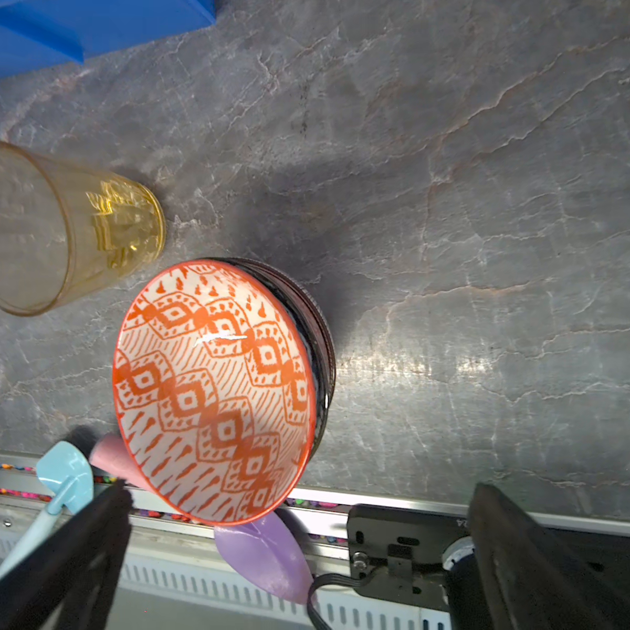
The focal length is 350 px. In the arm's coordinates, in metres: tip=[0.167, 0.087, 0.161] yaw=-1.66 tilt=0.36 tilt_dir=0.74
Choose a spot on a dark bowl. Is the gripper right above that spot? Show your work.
Dark bowl: at (316, 337)
Spot straight below the gripper: (357, 331)
Offset right in the image ≈ -0.013 m
Offset up in the image ≈ 0.019 m
Image right, in the arm's axes = (cos(yaw), sin(yaw)) = (cos(-1.66), sin(-1.66)) = (-0.089, -0.996)
Image up, in the arm's axes = (-sin(yaw), cos(yaw)) = (0.996, -0.089)
Move = offset right * image right + offset up * image up = -0.013 * (-0.089, -0.996) + 0.019 * (0.996, -0.089) = (0.020, 0.011) m
New position = tip + move = (0.167, 0.087) + (0.020, 0.011) = (0.187, 0.098) m
Length of the move = sqrt(0.020^2 + 0.011^2) = 0.023 m
Lined up (within 0.02 m)? 0.023 >= 0.02, so no
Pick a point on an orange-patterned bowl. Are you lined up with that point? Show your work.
Orange-patterned bowl: at (216, 392)
Spot straight below the gripper: (357, 331)
Offset right in the image ≈ -0.080 m
Offset up in the image ≈ -0.028 m
Image right, in the arm's axes = (cos(yaw), sin(yaw)) = (cos(-1.66), sin(-1.66)) = (-0.089, -0.996)
Image up, in the arm's axes = (-sin(yaw), cos(yaw)) = (0.996, -0.089)
Move = offset right * image right + offset up * image up = -0.080 * (-0.089, -0.996) + (-0.028) * (0.996, -0.089) = (-0.021, 0.082) m
New position = tip + move = (0.167, 0.087) + (-0.021, 0.082) = (0.146, 0.169) m
Length of the move = sqrt((-0.021)^2 + 0.082^2) = 0.085 m
Lined up (within 0.02 m)? 0.085 >= 0.02, so no
